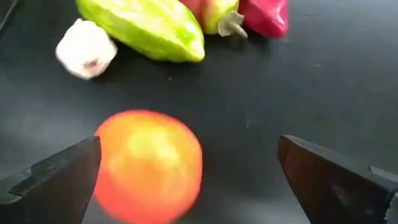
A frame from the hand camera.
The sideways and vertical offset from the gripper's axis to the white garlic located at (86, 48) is 3 in left and 1 in up.
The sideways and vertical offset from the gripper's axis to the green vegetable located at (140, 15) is 1 in left and 2 in up.
